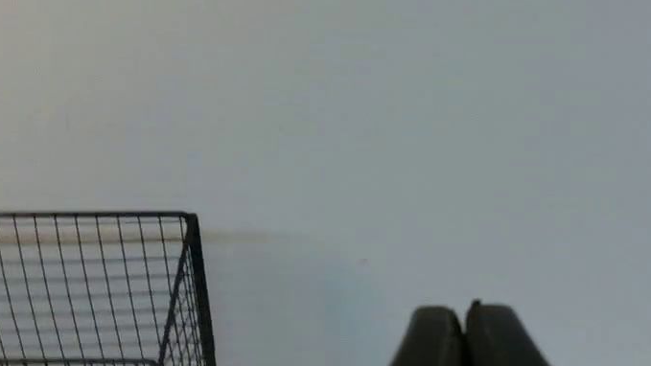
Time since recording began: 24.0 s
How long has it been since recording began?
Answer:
24.0 s
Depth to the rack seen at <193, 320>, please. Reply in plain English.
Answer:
Looks like 597 mm.
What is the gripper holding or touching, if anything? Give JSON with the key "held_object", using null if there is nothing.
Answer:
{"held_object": null}
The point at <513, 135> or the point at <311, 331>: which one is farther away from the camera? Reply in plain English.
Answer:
It's the point at <311, 331>.
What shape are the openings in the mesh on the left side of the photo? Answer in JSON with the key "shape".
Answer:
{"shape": "rectangular"}
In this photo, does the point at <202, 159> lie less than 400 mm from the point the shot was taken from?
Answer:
no
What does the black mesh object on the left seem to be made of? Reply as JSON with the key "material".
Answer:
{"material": "metal wire"}
